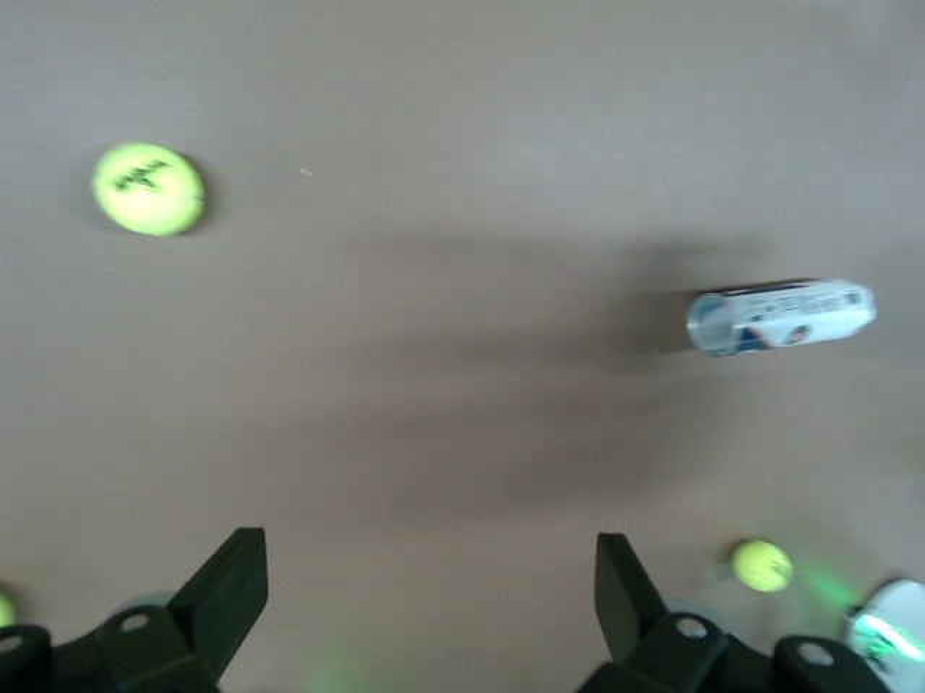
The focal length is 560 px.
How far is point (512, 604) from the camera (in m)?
0.71
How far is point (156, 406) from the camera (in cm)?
51.2
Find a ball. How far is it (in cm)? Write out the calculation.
Location: (149, 186)
Endpoints: (148, 143), (148, 234)
Apparent size = 234 − 143 = 91 px
Actual size ≈ 6.7 cm
Distance from the camera = focal length × actual size / apparent size = 560 × 6.7 / 91 = 41.2 cm
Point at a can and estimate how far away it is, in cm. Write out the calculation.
Location: (781, 316)
Endpoints: (776, 283), (784, 346)
Apparent size = √((784 − 776)² + (346 − 283)²) = 64 px
Actual size ≈ 7.0 cm
Distance from the camera = focal length × actual size / apparent size = 560 × 7.0 / 64 = 61.2 cm
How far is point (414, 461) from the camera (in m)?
0.61
